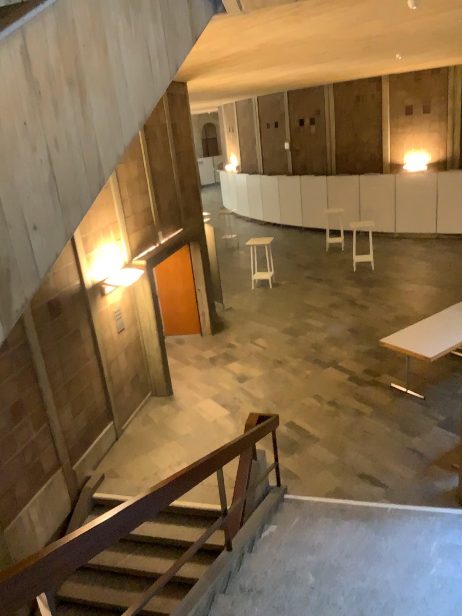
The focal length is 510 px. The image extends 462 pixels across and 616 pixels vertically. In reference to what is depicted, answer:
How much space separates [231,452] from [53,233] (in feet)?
6.21

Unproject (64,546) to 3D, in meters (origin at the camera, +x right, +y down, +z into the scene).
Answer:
(-0.57, 0.85, 1.79)

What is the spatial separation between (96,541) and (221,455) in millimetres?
1344

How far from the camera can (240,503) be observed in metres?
4.12

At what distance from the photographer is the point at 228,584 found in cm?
335

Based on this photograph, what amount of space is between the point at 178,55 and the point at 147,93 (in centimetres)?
75

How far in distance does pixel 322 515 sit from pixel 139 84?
3764mm

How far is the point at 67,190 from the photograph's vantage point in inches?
84.6

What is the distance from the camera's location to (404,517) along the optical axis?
4.38 metres

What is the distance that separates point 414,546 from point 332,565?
0.74 m

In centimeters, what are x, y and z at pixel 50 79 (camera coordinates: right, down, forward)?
(-72, -89, 206)

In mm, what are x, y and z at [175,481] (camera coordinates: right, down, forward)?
(-283, 938, 2680)

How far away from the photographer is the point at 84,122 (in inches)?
90.8

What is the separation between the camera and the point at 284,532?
4258 millimetres

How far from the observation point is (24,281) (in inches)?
74.1

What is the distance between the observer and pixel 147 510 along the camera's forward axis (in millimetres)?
2355

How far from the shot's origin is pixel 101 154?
2.44m
